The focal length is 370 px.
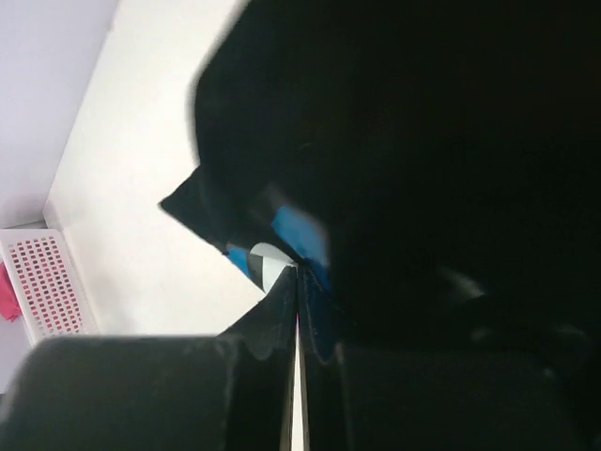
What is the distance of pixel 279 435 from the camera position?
65 millimetres

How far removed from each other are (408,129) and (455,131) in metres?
0.021

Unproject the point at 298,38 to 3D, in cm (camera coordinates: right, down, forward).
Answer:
(-0.2, -9.7, 18.4)

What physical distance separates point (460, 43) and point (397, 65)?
0.027 metres

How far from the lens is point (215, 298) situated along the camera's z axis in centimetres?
34.6

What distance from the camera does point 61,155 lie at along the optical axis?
604mm

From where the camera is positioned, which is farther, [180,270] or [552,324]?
[180,270]

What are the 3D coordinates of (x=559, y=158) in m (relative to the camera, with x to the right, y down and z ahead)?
(0.093, -0.026, 0.130)

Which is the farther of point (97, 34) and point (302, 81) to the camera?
point (97, 34)

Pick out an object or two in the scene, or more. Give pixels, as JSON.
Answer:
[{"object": "black t-shirt", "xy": [282, 225]}]

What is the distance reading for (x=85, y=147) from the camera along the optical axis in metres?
0.508

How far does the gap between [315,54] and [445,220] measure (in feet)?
0.336

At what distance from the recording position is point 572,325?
0.451 ft

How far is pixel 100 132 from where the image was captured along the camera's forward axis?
45.4cm

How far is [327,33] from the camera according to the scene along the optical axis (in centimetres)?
17.5

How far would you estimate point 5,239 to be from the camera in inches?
26.74

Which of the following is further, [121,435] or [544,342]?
[544,342]

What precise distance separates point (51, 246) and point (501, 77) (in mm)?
847
